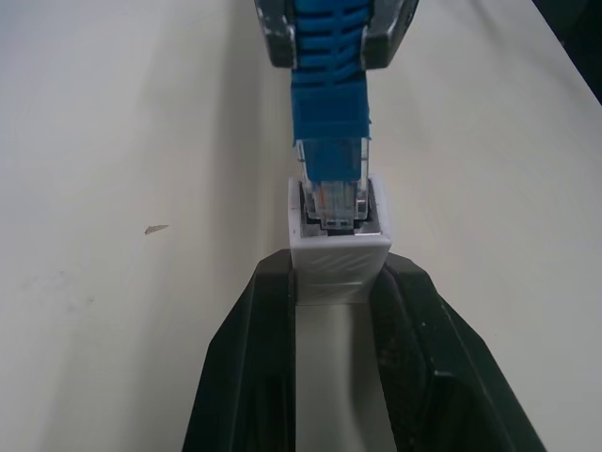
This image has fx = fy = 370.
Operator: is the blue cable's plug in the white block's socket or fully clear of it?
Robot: The plug is in the white block's socket, at least partway.
Operator: Say whether pixel (388, 374) is located less than 10 cm from the camera that shot this. Format: JSON
Robot: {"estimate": true}
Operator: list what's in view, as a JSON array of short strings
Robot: ["blue cable with clear plug", "white socket block", "black gripper fingers", "grey gripper jaws", "pale surface"]
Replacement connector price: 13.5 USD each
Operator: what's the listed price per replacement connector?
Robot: The replacement connector is listed at 13.5 USD each.
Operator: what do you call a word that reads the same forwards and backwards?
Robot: A palindrome
Operator: How far from the camera would you say pixel (178, 347) is in cm? A rough figure will do. Format: JSON
Robot: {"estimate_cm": 10}
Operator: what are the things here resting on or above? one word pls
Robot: Table
